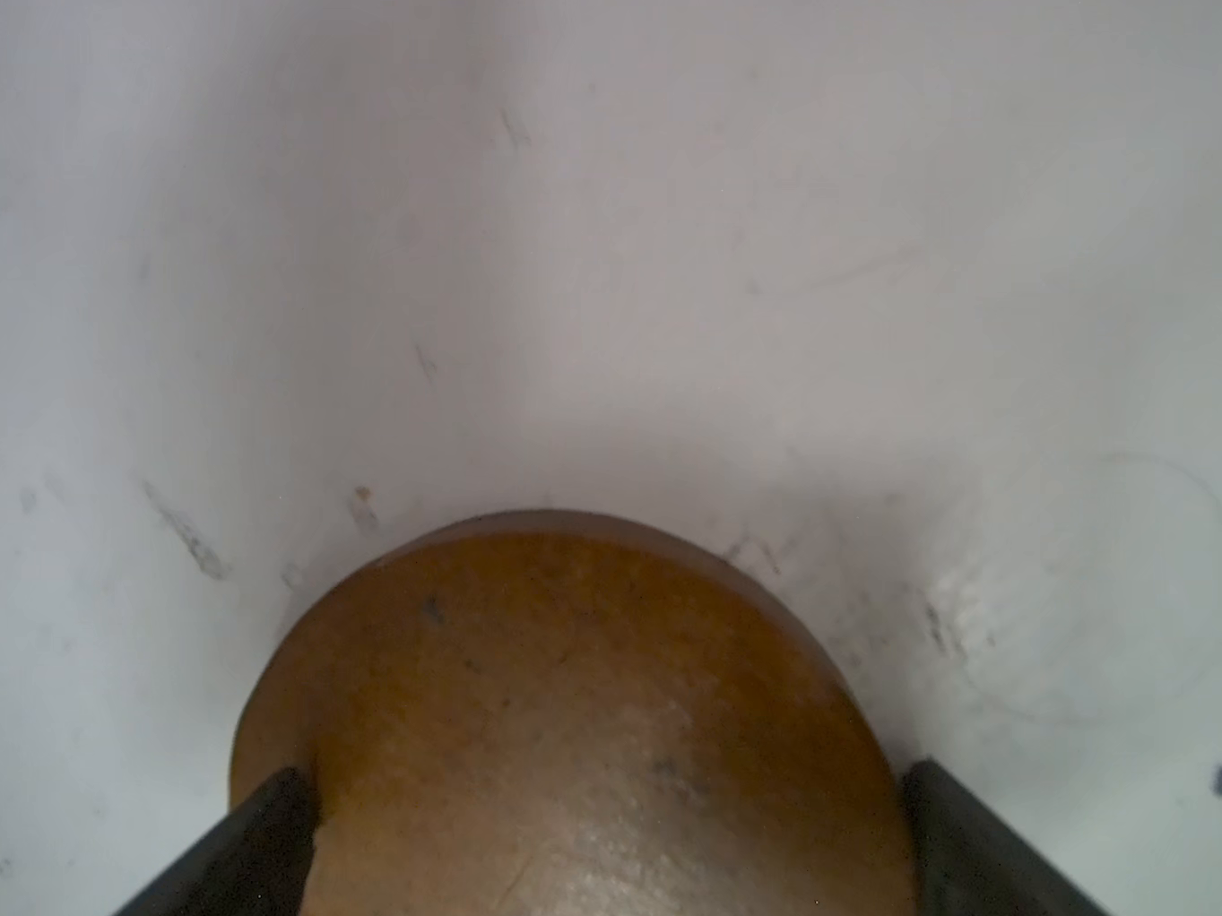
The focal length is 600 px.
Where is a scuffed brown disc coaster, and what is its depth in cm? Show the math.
Location: (612, 810)
Endpoints: (233, 753), (880, 753)
Size in the image = 880 − 233 = 647 px
Actual size ≈ 9.9 cm
Depth = focal length × actual size ÷ size in the image = 600 × 9.9 ÷ 647 = 9.2 cm
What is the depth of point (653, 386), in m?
0.090
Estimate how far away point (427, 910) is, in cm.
9.4
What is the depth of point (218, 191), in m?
0.092
